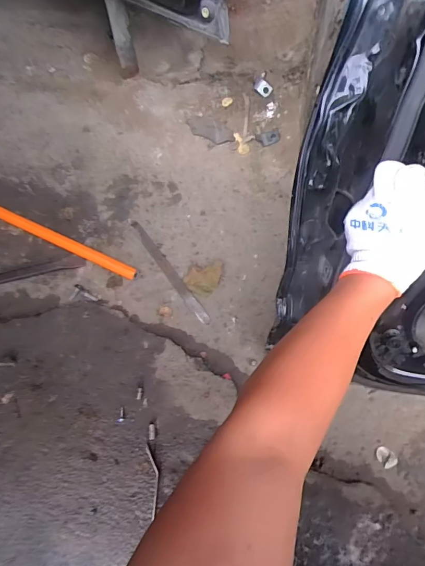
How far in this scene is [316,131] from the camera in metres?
0.49

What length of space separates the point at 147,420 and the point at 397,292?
0.45 metres

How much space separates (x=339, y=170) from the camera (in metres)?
0.50

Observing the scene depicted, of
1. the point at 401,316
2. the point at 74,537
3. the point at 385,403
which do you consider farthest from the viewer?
the point at 385,403

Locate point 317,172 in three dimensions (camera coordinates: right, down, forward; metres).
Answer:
(0.143, -0.151, 0.516)

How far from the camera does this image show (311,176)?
518 millimetres

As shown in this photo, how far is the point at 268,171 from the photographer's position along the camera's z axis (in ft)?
2.70

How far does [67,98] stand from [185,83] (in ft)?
0.84

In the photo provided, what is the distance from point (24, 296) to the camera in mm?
660

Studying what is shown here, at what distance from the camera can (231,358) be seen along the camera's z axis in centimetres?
71.0

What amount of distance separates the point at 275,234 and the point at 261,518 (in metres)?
0.61

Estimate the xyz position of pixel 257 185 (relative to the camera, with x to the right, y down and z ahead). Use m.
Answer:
(0.096, -0.211, 0.813)

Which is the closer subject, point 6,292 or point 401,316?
point 401,316

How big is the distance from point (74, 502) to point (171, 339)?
298 millimetres

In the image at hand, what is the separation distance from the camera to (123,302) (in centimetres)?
71.2

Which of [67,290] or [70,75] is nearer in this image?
[67,290]

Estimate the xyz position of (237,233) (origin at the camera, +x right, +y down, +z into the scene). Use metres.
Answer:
(0.051, -0.102, 0.779)

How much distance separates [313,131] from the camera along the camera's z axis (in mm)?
491

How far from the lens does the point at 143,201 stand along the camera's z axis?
0.77 metres

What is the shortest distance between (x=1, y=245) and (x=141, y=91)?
44.7cm

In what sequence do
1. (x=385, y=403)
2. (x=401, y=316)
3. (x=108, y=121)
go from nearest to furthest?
1. (x=401, y=316)
2. (x=385, y=403)
3. (x=108, y=121)

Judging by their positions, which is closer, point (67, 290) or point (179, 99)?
point (67, 290)

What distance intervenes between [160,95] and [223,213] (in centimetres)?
30.6
